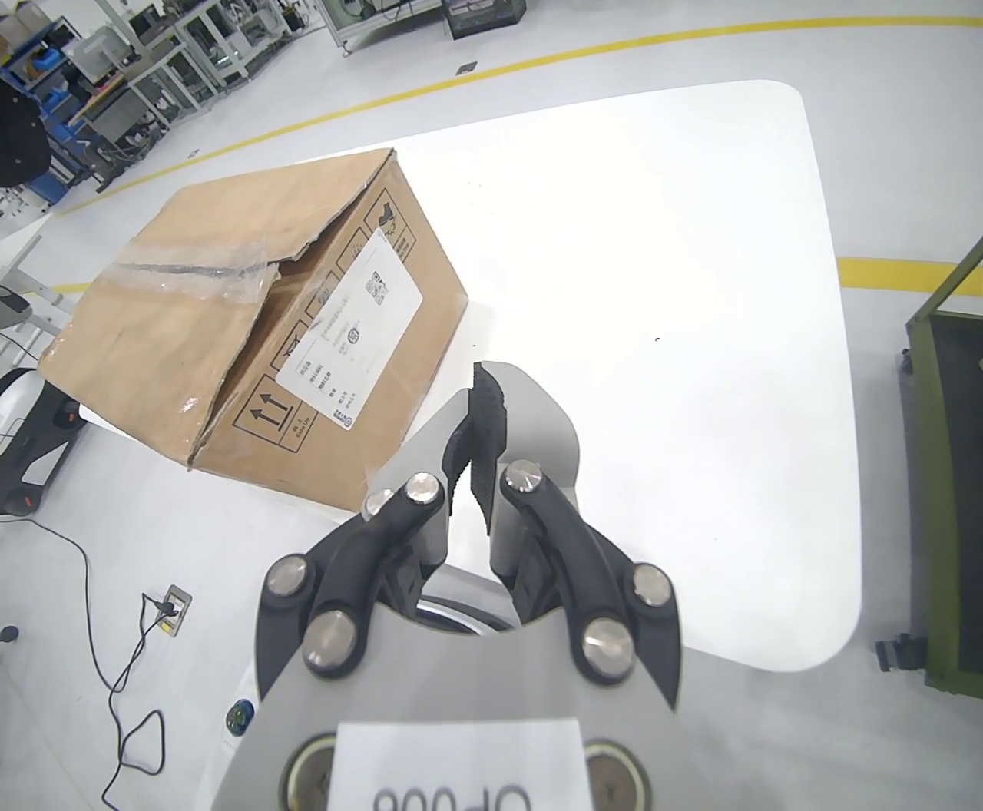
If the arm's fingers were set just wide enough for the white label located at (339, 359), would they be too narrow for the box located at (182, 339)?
Yes.
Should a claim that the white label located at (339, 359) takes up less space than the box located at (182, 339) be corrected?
No.
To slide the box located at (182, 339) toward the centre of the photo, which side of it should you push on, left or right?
Left.
